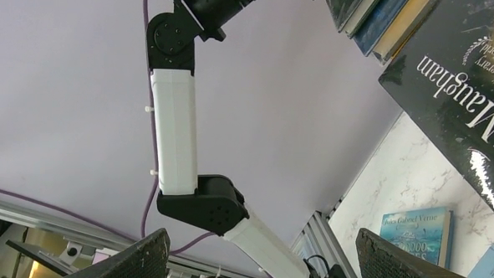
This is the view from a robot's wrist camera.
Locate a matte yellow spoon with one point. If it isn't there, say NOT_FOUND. NOT_FOUND
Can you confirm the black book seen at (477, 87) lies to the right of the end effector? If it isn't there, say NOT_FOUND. yep
